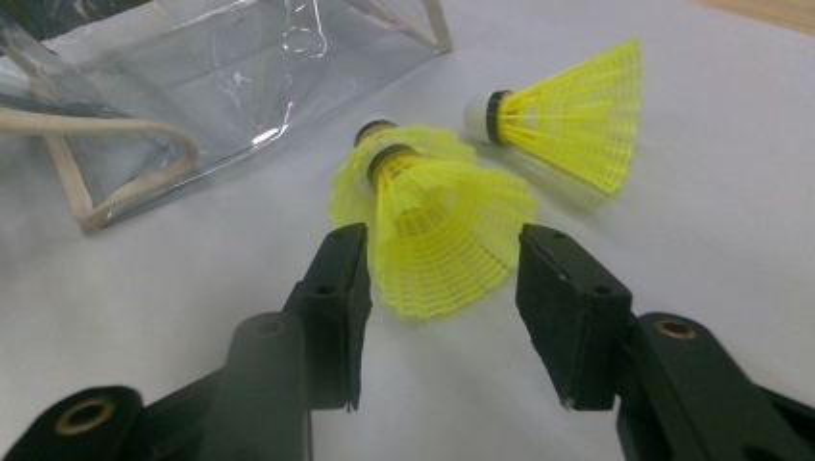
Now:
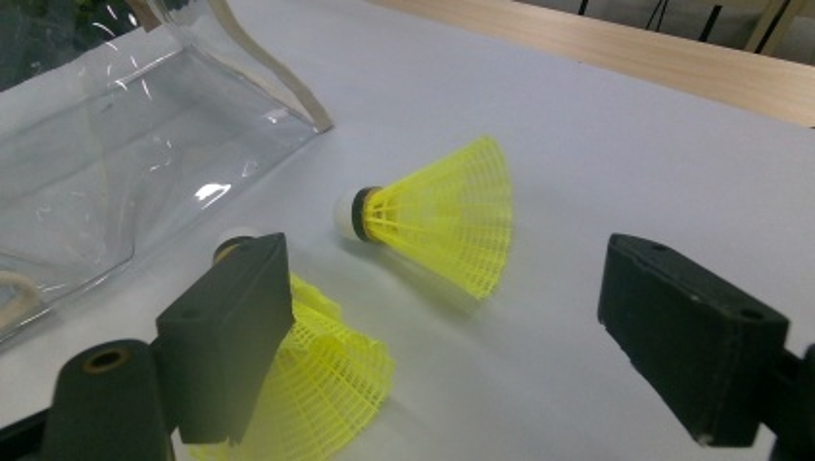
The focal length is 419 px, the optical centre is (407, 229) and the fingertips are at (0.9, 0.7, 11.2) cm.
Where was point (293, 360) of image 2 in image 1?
[428, 225]
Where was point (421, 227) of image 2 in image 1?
[554, 126]
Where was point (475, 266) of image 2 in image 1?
[601, 168]
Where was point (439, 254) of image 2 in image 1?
[568, 153]
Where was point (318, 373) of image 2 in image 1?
[451, 239]
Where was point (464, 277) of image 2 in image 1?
[591, 174]
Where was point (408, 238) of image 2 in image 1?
[539, 137]
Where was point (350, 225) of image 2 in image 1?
[483, 122]
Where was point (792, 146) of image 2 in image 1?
out of view
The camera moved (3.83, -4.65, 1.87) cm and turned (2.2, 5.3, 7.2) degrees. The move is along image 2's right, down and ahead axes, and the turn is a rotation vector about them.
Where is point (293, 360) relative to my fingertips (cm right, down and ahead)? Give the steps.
Match in image 1: (428, 225)
Lens distortion: small
Without the rotation = (428, 225) rotated by (-2.2, -5.3, -7.2) degrees = (390, 241)
Disparity in y = 241 - 360 = -119 px
Pixels from centre = 241 - 229 = 12 px
Depth = (focal length · move down - pixels from centre · move ahead) / disparity = (419 · (-4.65) - 12 · 1.87) / (-119) = (-1948.35 - 22.44) / (-119) = -1970.79 / (-119) = 16.6 cm
Right of the camera = (x - centre x) · depth / focal length = (293 - 407) · 16.6 / 419 = -4.5 cm
Down from the camera = (y - centre y) · depth / focal length = (360 - 229) · 16.6 / 419 = 5.2 cm
Offset = (right, down, depth) - fingertips = (-4.5, 5.2, 16.6) - (0.9, 0.7, 11.2) = (-5.4, 4.5, 5.4) cm
Would closing now pinch that exact spot? no
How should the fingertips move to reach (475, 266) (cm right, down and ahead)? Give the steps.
Match in image 1: (601, 168)
Lens distortion: small
Without the rotation = (601, 168) rotated by (-2.2, -5.3, -7.2) degrees = (547, 166)
Disparity in y = 166 - 266 = -100 px
Pixels from centre = 166 - 229 = -63 px
Depth = (focal length · move down - pixels from centre · move ahead) / disparity = (419 · (-4.65) - (-63) · 1.87) / (-100) = (-1948.35 - (-117.81)) / (-100) = -1830.54 / (-100) = 18.3 cm
Right of the camera = (x - centre x) · depth / focal length = (475 - 407) · 18.3 / 419 = 3.0 cm
Down from the camera = (y - centre y) · depth / focal length = (266 - 229) · 18.3 / 419 = 1.6 cm
Offset = (right, down, depth) - fingertips = (3.0, 1.6, 18.3) - (0.9, 0.7, 11.2) = (2.1, 0.9, 7.1) cm
Would closing now pinch that exact spot? no
